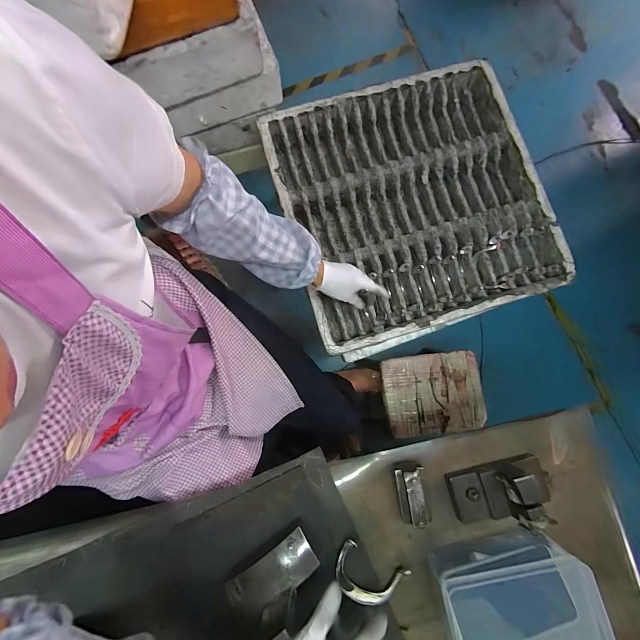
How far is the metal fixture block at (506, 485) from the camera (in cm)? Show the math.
Edges: (448, 489), (549, 490)
Actual size ~ 13.6 cm
Size in pixels = sqrt((549 - 448)**2 + (490 - 489)**2) = 101 px
Focal length ~ 300 px
Depth = focal length * actual size / size in pixels = 300 * 13.6 / 101 = 40.4 cm
